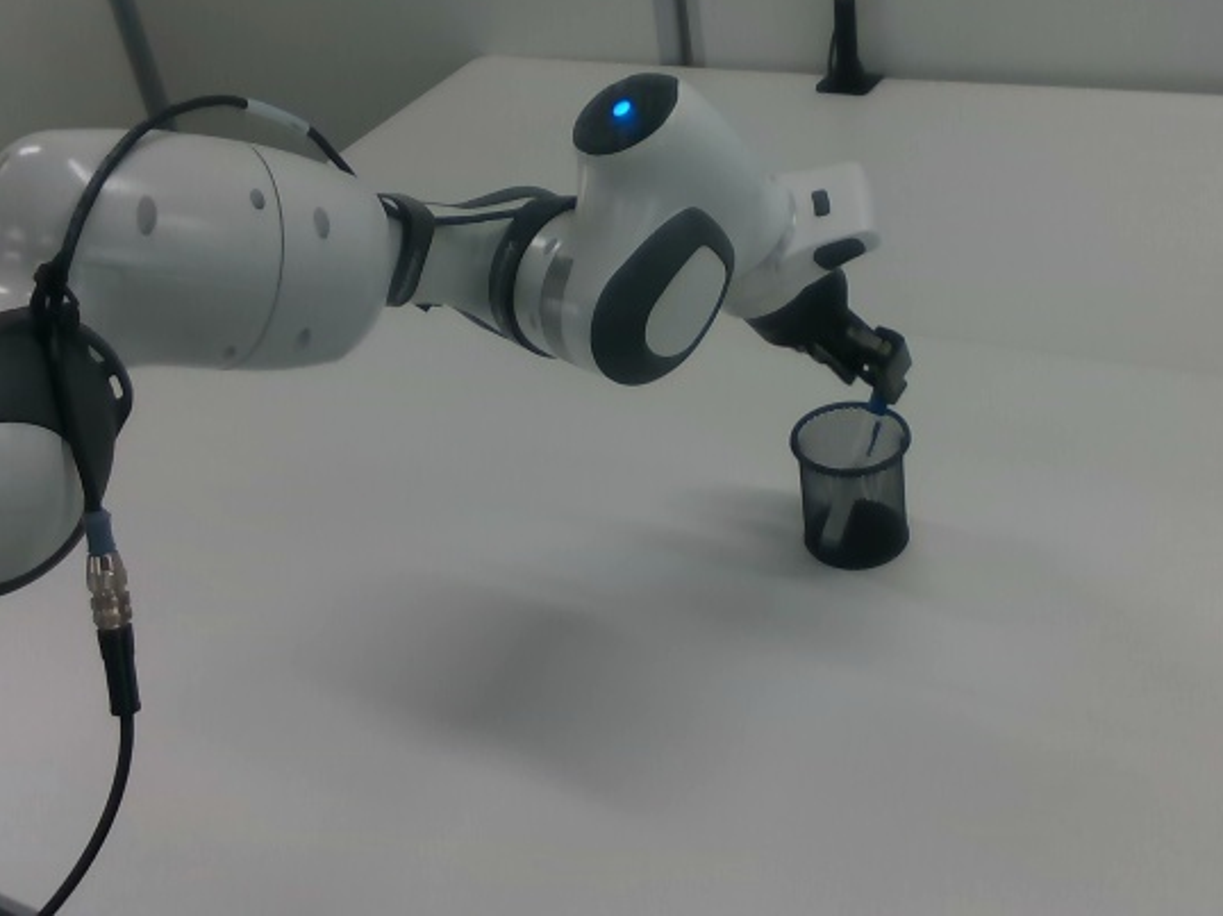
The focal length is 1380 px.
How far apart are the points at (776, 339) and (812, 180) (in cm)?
11.6
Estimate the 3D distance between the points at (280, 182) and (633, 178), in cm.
22.5
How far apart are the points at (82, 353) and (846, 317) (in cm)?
53.5
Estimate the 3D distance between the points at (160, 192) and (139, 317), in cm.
5.4
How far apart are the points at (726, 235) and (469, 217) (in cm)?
15.9
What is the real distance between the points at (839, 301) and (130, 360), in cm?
49.1
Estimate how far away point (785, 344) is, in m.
0.950
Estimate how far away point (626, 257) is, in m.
0.793
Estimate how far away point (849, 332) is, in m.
0.957
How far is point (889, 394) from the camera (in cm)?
102.9
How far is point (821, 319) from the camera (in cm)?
93.4
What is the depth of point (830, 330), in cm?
94.4
